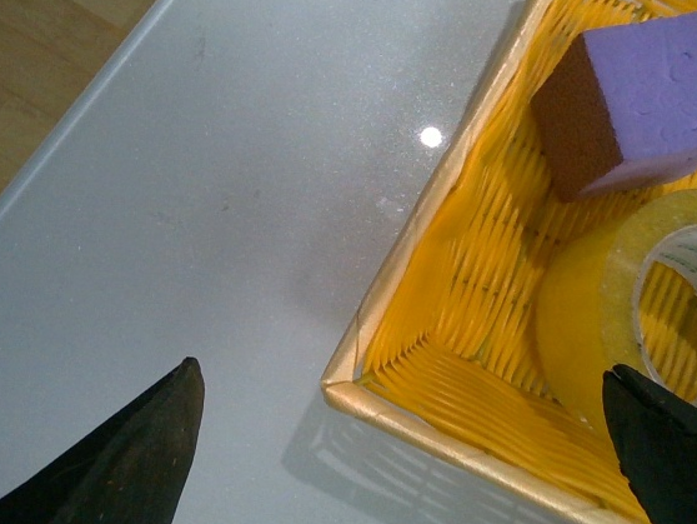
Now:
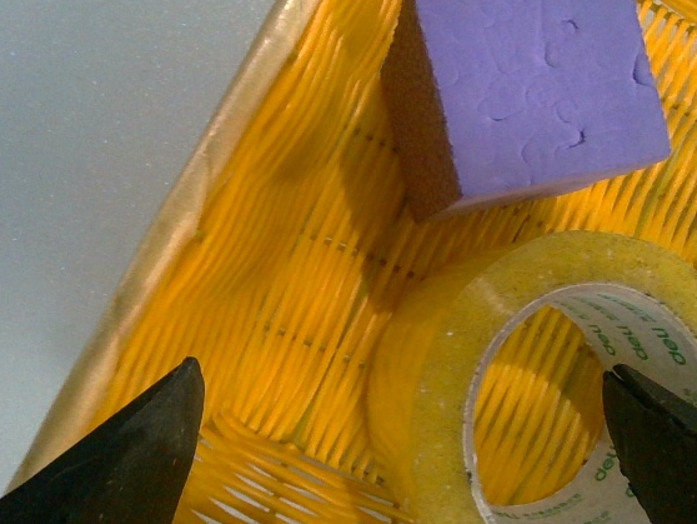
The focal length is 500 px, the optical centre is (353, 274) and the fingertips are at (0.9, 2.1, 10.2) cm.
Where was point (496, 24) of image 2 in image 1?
[637, 56]
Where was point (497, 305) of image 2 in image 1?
[647, 234]
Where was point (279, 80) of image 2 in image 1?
[504, 92]
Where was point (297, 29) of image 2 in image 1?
[519, 60]
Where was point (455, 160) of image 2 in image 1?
[617, 138]
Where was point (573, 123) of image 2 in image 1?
[693, 115]
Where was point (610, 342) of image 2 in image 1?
out of view
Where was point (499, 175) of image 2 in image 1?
[647, 147]
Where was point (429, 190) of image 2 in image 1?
[583, 169]
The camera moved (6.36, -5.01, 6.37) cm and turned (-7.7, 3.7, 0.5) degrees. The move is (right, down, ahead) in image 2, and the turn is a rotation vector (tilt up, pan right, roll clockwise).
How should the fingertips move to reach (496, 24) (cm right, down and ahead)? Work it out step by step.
Match in image 1: (637, 56)
Lens distortion: small
Corrected for the turn = (637, 56) rotated by (7.7, -3.7, -0.5) degrees = (612, -22)
Parallax in x = 612 − 496 = 116 px
Pixels from centre = 612 − 353 = 259 px
Depth = (focal length × move right − pixels from centre × move ahead) / parallax = (500 × 6.36 − 259 × 6.37) / 116 = (3180 − 1649.83) / 116 = 1530.17 / 116 = 13.2 cm
Right of the camera = (x − centre x) × depth / focal length = (496 − 353) × 13.2 / 500 = 3.8 cm
Down from the camera = (y − centre y) × depth / focal length = (24 − 274) × 13.2 / 500 = -6.6 cm
From the fingertips = (right, down, depth) − fingertips = (3.8, -6.6, 13.2) − (0.9, 2.1, 10.2) = (2.9, -8.7, 3.0) cm
Between the fingers? no
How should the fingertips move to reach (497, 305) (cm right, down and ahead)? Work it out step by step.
Match in image 1: (647, 234)
Lens distortion: small
Corrected for the turn = (647, 234) rotated by (7.7, -3.7, -0.5) degrees = (610, 165)
Parallax in y = 165 − 305 = -140 px
Pixels from centre = 165 − 274 = -109 px
Depth = (focal length × move down − pixels from centre × move ahead) / parallax = (500 × (-5.01) − (-109) × 6.37) / (-140) = (-2505 − (-694.33)) / (-140) = -1810.67 / (-140) = 12.9 cm
Right of the camera = (x − centre x) × depth / focal length = (497 − 353) × 12.9 / 500 = 3.7 cm
Down from the camera = (y − centre y) × depth / focal length = (305 − 274) × 12.9 / 500 = 0.8 cm
From the fingertips = (right, down, depth) − fingertips = (3.7, 0.8, 12.9) − (0.9, 2.1, 10.2) = (2.8, -1.3, 2.7) cm
Between the fingers? no
